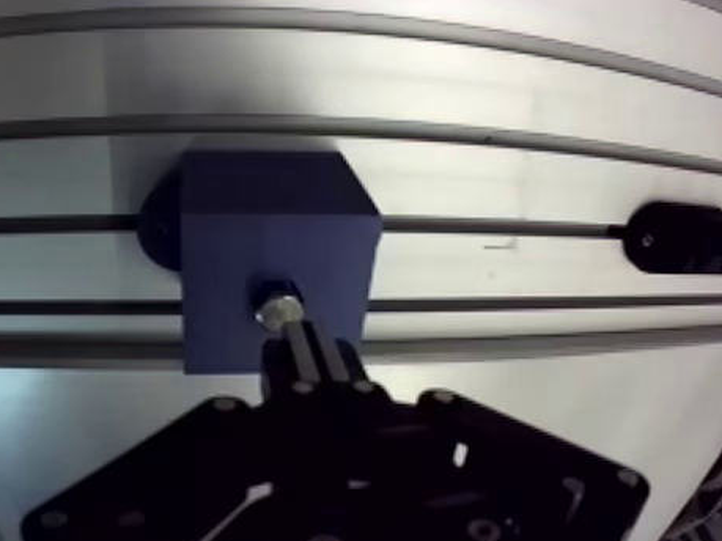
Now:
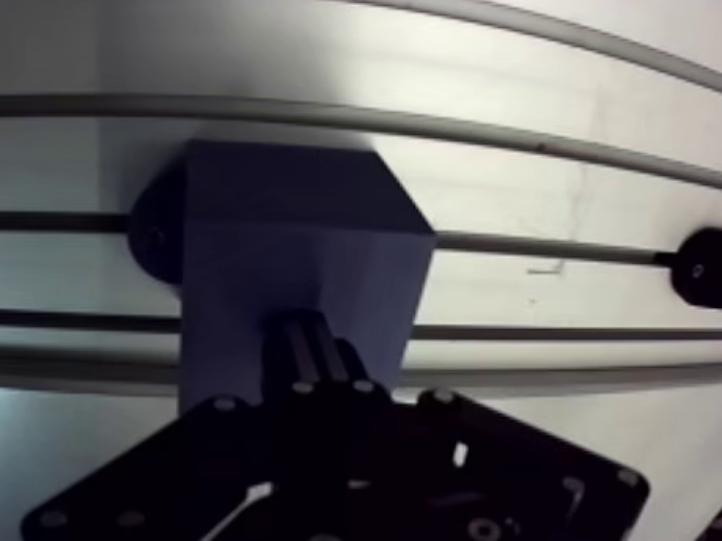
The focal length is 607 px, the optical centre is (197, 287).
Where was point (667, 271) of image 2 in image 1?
[619, 242]
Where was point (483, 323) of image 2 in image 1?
[449, 295]
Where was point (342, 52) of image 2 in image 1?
[306, 72]
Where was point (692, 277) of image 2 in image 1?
[643, 247]
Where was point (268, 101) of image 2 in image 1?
[247, 115]
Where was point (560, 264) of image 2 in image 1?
[514, 240]
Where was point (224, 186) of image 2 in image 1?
[212, 186]
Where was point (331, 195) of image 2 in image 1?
[298, 189]
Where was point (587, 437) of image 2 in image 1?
[559, 399]
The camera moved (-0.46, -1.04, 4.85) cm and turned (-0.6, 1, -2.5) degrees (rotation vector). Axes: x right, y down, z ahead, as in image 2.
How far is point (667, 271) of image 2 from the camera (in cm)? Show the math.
In image 1: (619, 242)
Lens distortion: too large to triangulate
Estimated depth ~ 25.4 cm
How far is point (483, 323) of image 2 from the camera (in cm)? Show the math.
In image 1: (449, 295)
Lens distortion: too large to triangulate
Estimated depth ~ 27.1 cm
